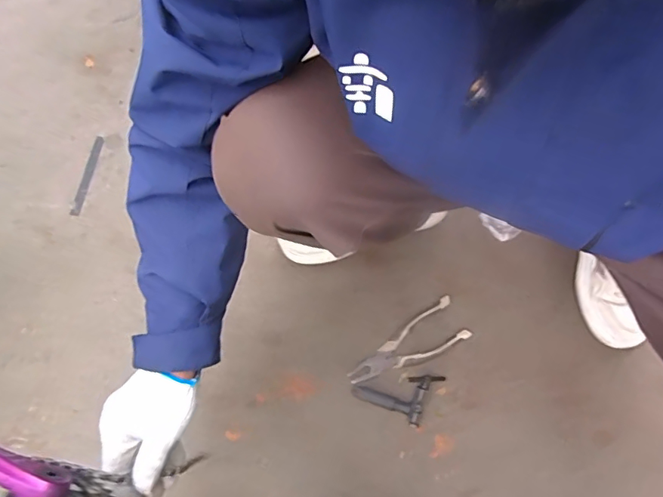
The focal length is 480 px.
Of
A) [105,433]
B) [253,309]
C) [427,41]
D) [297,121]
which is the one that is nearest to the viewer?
[427,41]

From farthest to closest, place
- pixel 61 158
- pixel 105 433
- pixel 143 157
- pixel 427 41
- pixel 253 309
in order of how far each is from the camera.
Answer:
pixel 61 158
pixel 253 309
pixel 105 433
pixel 143 157
pixel 427 41

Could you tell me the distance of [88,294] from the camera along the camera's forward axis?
2.529 feet

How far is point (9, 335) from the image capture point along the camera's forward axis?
2.476 ft

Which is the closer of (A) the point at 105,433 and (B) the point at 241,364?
(A) the point at 105,433

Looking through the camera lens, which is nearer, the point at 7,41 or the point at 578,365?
the point at 578,365

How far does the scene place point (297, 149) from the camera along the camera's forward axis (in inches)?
13.34

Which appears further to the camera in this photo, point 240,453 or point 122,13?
point 122,13

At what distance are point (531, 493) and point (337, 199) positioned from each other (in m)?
0.57

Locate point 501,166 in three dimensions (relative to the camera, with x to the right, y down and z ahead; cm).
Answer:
(9.3, -4.5, 26.7)

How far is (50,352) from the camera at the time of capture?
746mm

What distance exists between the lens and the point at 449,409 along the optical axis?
0.71 m

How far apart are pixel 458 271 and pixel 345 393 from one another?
26.3 centimetres

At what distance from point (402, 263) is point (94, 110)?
0.61m

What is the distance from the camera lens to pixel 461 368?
2.404 ft

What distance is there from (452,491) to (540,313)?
296 mm

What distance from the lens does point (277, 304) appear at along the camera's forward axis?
771 millimetres

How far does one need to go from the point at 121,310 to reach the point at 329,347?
1.098 feet

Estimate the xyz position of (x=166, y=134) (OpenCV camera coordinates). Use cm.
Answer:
(-13.2, -9.1, 38.6)

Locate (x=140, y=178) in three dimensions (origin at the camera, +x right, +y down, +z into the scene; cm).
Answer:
(-17.4, -6.4, 44.1)

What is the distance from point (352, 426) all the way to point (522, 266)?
365 millimetres

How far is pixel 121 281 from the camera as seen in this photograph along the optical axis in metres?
0.78

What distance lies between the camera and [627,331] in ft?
2.30
